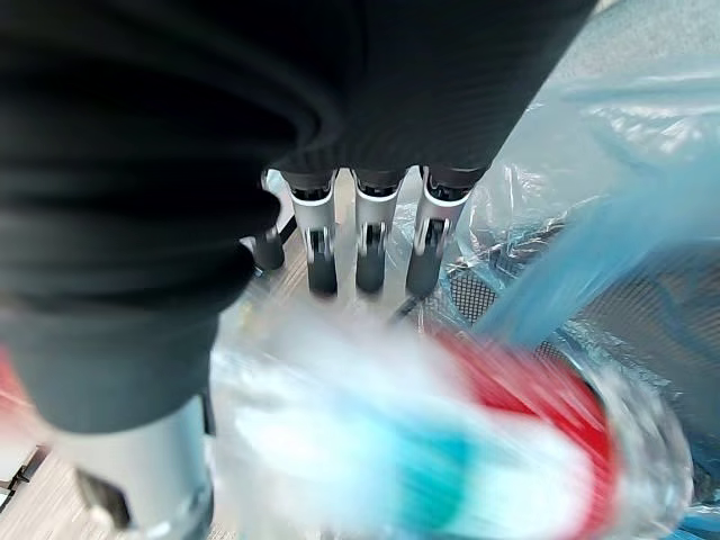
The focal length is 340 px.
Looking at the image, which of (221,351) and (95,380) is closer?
(95,380)

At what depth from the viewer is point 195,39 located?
3.9 cm

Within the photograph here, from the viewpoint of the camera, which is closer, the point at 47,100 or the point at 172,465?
the point at 47,100

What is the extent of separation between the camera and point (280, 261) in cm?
13.6

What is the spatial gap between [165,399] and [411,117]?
75 mm

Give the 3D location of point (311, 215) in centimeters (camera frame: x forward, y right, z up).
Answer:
(13.2, -1.5, 2.7)

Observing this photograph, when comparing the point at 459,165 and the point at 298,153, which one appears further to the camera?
the point at 459,165

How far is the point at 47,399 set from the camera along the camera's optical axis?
0.060m

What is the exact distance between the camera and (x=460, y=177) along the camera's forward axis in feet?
0.386

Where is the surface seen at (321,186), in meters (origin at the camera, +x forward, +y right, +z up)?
(0.113, -0.010, 0.033)

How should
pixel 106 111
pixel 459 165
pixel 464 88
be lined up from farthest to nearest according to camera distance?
pixel 459 165 → pixel 464 88 → pixel 106 111

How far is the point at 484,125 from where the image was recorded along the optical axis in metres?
0.083

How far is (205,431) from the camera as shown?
7.7cm

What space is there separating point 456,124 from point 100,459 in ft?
0.339

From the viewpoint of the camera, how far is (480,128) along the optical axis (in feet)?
0.279

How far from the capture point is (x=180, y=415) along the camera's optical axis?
0.069m

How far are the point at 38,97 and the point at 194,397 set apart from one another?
0.180 ft

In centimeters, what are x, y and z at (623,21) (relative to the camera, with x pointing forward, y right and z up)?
(20.3, 16.8, 16.1)

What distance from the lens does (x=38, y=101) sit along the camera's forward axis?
0.043m

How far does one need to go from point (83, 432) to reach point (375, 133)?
0.082 m

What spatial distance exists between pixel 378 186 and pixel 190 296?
0.289ft

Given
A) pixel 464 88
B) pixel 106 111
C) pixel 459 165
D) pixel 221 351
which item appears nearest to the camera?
pixel 106 111

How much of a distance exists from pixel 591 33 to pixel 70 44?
0.897 feet
